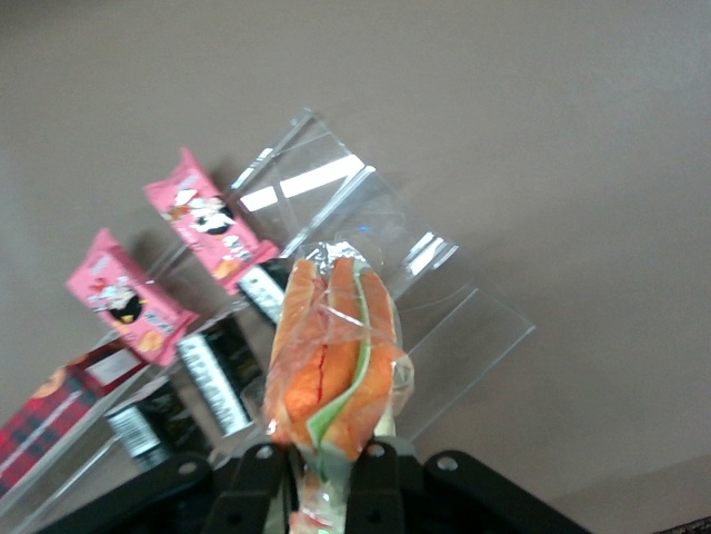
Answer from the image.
Operator: The surface at column 272, row 274 and the surface at column 488, row 183: which is further from the camera?
Robot: The surface at column 488, row 183 is deeper.
Operator: Quick one: depth of the surface at column 357, row 314?
Robot: It's about 161 mm away.
Operator: the surface at column 206, row 403 or the surface at column 364, row 106 nearer to camera
Robot: The surface at column 206, row 403 is nearer the lens.
Operator: How far into the scene is the surface at column 459, row 319, counting from the camera?
Robot: 423 mm, roughly.
Operator: the depth at the surface at column 131, row 358?
Robot: About 392 mm from the camera.
